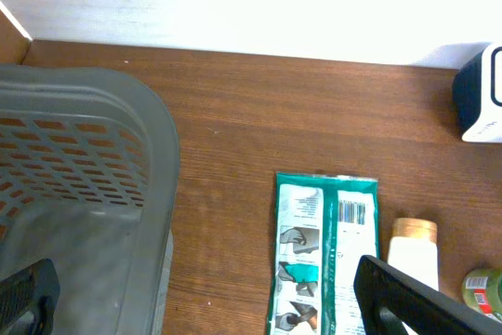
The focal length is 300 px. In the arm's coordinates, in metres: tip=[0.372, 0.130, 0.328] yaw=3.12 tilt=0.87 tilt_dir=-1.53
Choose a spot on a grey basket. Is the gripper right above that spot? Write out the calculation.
Grey basket: pixel (24, 166)
Going straight down, the gripper lands at: (224, 293)
Error right in the image ≈ -0.219 m
Error up in the image ≈ 0.125 m
Image right, in the arm's axes = (cos(yaw), sin(yaw)) = (cos(3.12), sin(3.12)) = (-1.000, 0.022)
Image up, in the arm's axes = (-sin(yaw), cos(yaw)) = (-0.022, -1.000)
Move = error right * image right + error up * image up = -0.219 * (-1.000, 0.022) + 0.125 * (-0.022, -1.000) = (0.216, -0.130) m
Target = tip + move = (0.372, 0.130) + (0.216, -0.130) = (0.588, 0.000) m
Length of the move = sqrt(0.216^2 + (-0.130)^2) = 0.252 m
Lined up (within 0.02 m)? 0.252 >= 0.02, so no
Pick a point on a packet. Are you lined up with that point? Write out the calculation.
Packet: pixel (325, 206)
Going straight down, the gripper lands at: (224, 293)
Error right in the image ≈ 0.144 m
Error up in the image ≈ 0.114 m
Image right, in the arm's axes = (cos(yaw), sin(yaw)) = (cos(3.12), sin(3.12)) = (-1.000, 0.022)
Image up, in the arm's axes = (-sin(yaw), cos(yaw)) = (-0.022, -1.000)
Move = error right * image right + error up * image up = 0.144 * (-1.000, 0.022) + 0.114 * (-0.022, -1.000) = (-0.147, -0.111) m
Target = tip + move = (0.372, 0.130) + (-0.147, -0.111) = (0.225, 0.019) m
Length of the move = sqrt((-0.147)^2 + (-0.111)^2) = 0.184 m
Lined up (within 0.02 m)? 0.184 >= 0.02, so no
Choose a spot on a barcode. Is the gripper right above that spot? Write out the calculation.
Barcode: pixel (352, 209)
Going straight down, the gripper lands at: (224, 293)
Error right in the image ≈ 0.179 m
Error up in the image ≈ 0.108 m
Image right, in the arm's axes = (cos(yaw), sin(yaw)) = (cos(3.12), sin(3.12)) = (-1.000, 0.022)
Image up, in the arm's axes = (-sin(yaw), cos(yaw)) = (-0.022, -1.000)
Move = error right * image right + error up * image up = 0.179 * (-1.000, 0.022) + 0.108 * (-0.022, -1.000) = (-0.181, -0.104) m
Target = tip + move = (0.372, 0.130) + (-0.181, -0.104) = (0.191, 0.026) m
Length of the move = sqrt((-0.181)^2 + (-0.104)^2) = 0.209 m
Lined up (within 0.02 m)? 0.209 >= 0.02, so no
